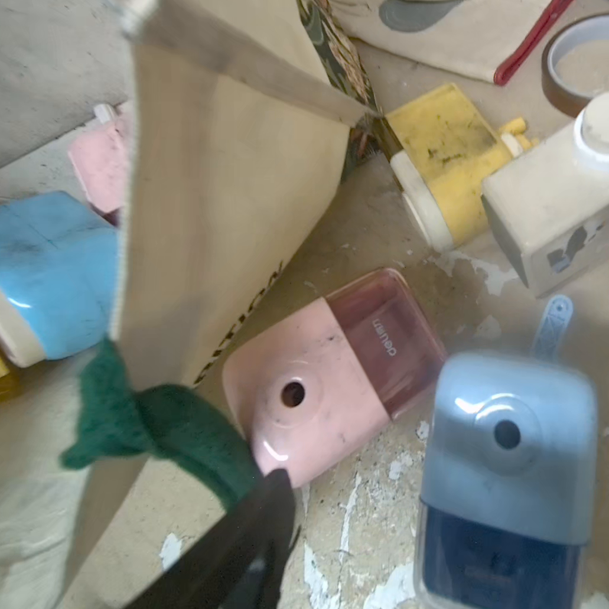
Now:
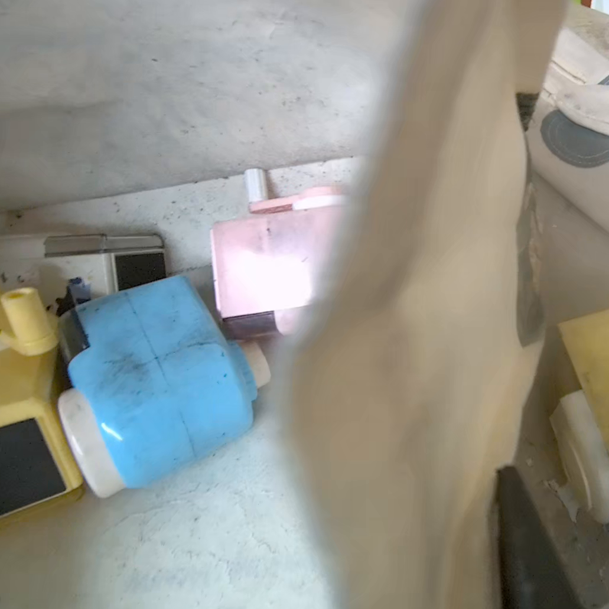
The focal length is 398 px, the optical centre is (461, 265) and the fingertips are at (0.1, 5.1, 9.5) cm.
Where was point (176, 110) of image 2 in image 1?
[2, 50]
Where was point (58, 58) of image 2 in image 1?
out of view
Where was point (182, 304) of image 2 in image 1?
[64, 207]
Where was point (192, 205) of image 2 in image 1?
[62, 162]
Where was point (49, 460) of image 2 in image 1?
out of view
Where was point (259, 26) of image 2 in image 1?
out of view
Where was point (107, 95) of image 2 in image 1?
out of view
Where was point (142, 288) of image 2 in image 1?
[20, 201]
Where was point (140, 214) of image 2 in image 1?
[16, 188]
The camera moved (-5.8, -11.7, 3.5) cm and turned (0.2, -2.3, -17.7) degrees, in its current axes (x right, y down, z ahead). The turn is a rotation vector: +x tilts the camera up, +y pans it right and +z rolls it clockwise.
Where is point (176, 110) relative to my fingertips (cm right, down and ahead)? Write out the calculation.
Same point in image 1: (2, 50)
Lens distortion: small
With the camera's turn undone = (2, 50) rotated by (-0.2, 2.3, 17.7) degrees = (120, -61)
Shift in y = -61 - 110 = -171 px
Pixels from centre = -61 - 265 = -326 px
Depth = (focal length * move down - pixels from centre * move ahead) / shift = (398 * (-11.7) - (-326) * 3.5) / (-171) = (-4656.6 - (-1141)) / (-171) = -3515.6 / (-171) = 20.6 cm
Right of the camera: about -14.8 cm
Down from the camera: about -7.5 cm
Offset = (right, down, depth) - fingertips = (-14.8, -7.5, 20.6) - (0.1, 5.1, 9.5) = (-14.9, -12.6, 11.1) cm
Between the fingers? no
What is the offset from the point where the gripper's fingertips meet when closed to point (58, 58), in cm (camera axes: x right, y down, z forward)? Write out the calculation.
Same point in image 1: out of view, so can't triangulate
Depth by eye: about 15.5 cm
Right of the camera: about -15.8 cm
Down from the camera: about -7.6 cm
Offset = (right, down, depth) - fingertips = (-15.8, -7.6, 15.5) - (0.1, 5.1, 9.5) = (-15.9, -12.7, 6.0) cm
Between the fingers? no
